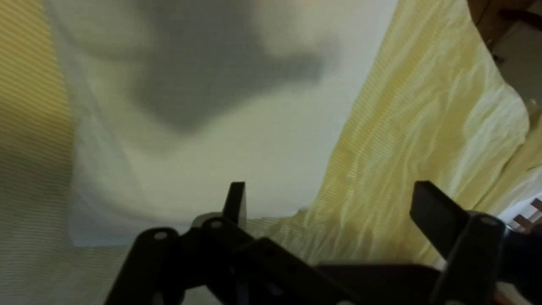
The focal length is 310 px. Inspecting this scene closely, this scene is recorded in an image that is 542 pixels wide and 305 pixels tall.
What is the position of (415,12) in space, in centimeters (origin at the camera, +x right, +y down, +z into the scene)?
(25.5, -25.4, 55.7)

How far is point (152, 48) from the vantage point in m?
0.312

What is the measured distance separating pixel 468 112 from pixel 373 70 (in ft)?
1.301

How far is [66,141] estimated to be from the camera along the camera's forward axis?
0.429 m

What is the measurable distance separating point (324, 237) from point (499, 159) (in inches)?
25.40

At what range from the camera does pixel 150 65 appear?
0.321 m

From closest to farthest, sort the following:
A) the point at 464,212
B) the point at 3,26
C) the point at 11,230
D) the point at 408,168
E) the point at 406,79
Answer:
the point at 464,212 < the point at 3,26 < the point at 11,230 < the point at 406,79 < the point at 408,168

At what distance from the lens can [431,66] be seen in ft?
2.154

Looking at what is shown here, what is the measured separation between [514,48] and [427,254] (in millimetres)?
1613

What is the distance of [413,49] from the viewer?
1.967ft

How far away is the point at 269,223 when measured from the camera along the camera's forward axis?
0.743 metres

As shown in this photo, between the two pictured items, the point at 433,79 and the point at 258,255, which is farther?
the point at 433,79

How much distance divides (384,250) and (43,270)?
938mm

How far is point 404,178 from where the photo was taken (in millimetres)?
860

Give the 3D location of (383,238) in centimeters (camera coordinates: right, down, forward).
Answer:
(35.8, 27.1, 100.5)

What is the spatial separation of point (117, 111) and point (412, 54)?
53.5 cm

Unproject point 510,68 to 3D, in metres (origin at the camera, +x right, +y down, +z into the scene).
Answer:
(1.429, -0.517, 1.878)

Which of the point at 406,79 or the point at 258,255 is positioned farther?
the point at 406,79

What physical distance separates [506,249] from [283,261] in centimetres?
7.1

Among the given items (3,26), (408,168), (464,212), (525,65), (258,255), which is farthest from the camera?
(525,65)

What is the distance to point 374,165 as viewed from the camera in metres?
0.765

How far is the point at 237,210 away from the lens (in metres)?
0.128

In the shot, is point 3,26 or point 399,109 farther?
point 399,109
